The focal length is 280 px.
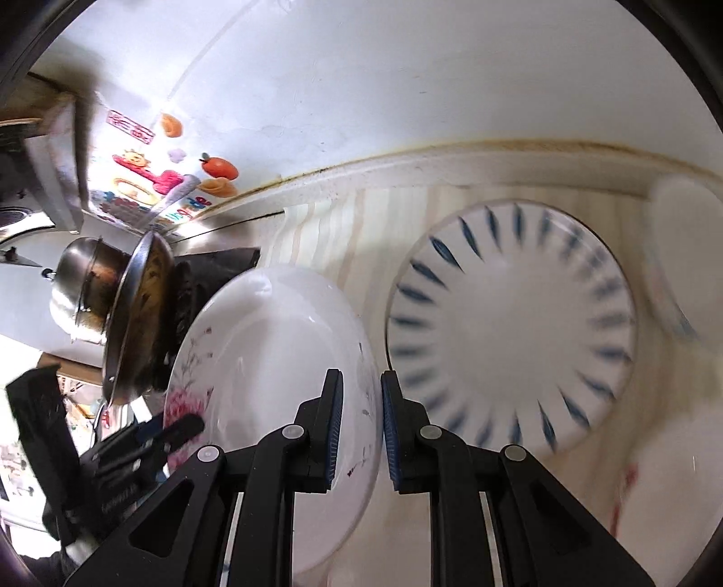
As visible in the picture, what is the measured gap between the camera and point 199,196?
1.276ft

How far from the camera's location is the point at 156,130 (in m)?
0.209

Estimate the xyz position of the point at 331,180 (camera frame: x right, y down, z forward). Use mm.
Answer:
(-30, -136, 277)

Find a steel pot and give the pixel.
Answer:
[81, 280]

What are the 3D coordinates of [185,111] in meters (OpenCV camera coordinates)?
(-0.171, -0.192, 0.184)

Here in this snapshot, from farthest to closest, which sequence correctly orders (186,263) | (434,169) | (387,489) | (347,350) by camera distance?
(186,263) → (434,169) → (387,489) → (347,350)

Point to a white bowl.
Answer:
[683,217]

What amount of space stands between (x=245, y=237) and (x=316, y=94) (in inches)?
11.75

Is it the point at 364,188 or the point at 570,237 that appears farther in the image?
the point at 364,188

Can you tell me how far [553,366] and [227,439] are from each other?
24.5 centimetres

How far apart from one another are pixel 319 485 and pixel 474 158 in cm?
23.4

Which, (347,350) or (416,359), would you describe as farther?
(416,359)

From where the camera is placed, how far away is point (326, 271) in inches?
11.60

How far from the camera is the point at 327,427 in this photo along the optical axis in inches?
3.08

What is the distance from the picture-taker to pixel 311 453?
70 millimetres

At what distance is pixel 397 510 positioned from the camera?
18.3 centimetres

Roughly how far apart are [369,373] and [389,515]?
0.532 feet

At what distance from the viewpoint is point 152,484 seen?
0.128 metres

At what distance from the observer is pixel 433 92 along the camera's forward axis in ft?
0.473
